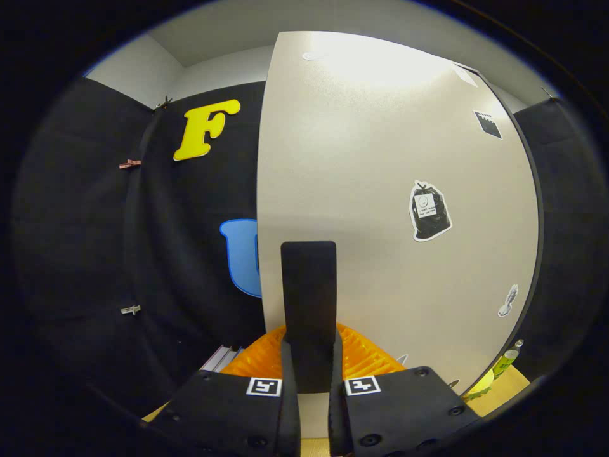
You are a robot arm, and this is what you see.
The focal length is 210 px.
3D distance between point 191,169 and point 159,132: 34.0 centimeters
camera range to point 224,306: 66.3 centimeters
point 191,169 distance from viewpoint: 66.7 centimeters
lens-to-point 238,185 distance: 65.8 centimeters
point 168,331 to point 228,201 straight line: 67.7 centimeters
